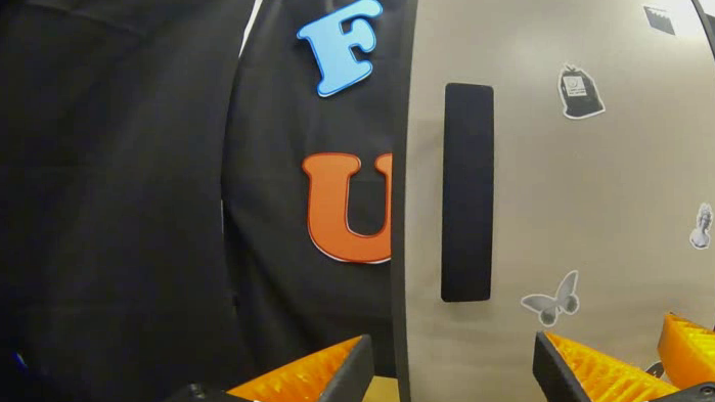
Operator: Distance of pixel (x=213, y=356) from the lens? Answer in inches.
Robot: Roughly 29.4 inches.
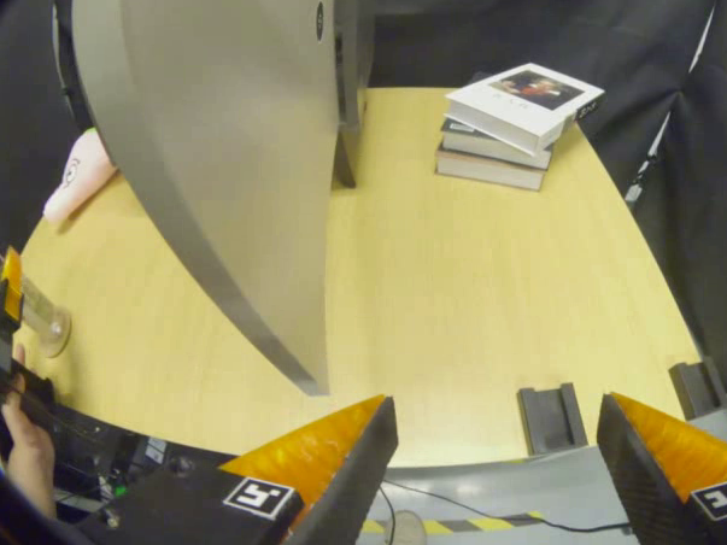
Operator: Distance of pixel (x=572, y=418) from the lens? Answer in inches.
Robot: Roughly 11.3 inches.
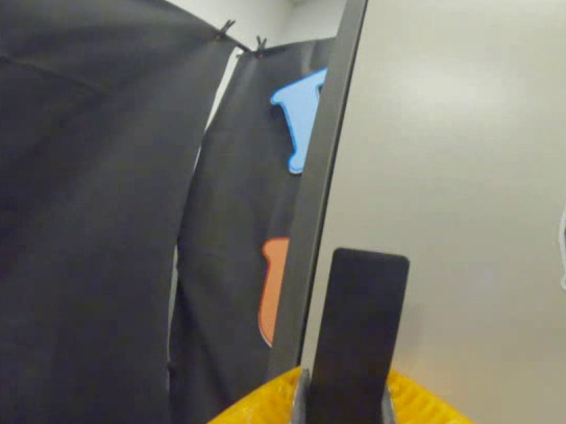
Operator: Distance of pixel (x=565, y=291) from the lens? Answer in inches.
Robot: Roughly 4.1 inches.
